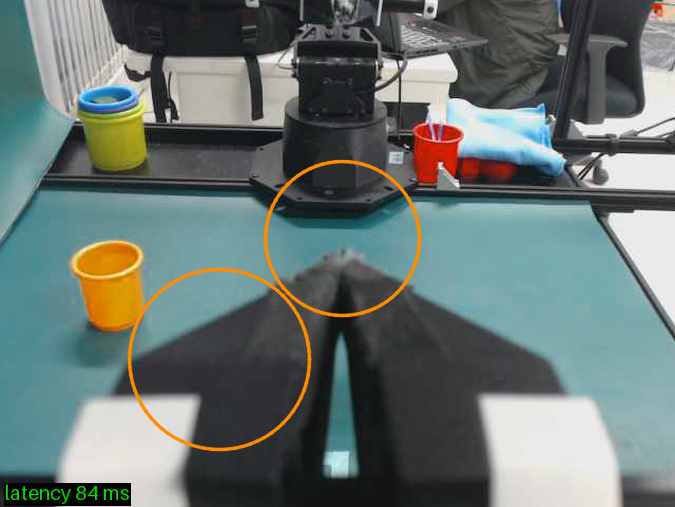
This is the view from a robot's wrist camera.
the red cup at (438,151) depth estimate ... 83 centimetres.
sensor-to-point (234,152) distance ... 94 centimetres.
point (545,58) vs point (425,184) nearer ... Point (425,184).
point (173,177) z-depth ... 84 centimetres.
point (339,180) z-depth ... 78 centimetres.
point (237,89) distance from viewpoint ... 146 centimetres.
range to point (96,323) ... 60 centimetres.
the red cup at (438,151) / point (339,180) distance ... 14 centimetres.
